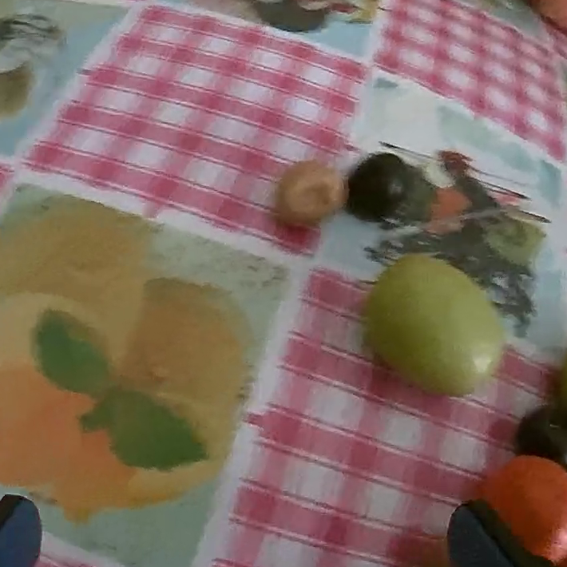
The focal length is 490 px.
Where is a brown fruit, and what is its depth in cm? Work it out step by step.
Pixel: (311, 192)
Edges: (273, 190), (346, 197)
Span in the image = √((346 − 273)² + (197 − 190)²) = 73 px
Real span ≈ 2.7 cm
Depth = focal length × real span / span in the image = 490 × 2.7 / 73 = 18.1 cm
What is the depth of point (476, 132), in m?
0.212
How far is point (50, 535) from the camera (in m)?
0.141
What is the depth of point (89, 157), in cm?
18.2
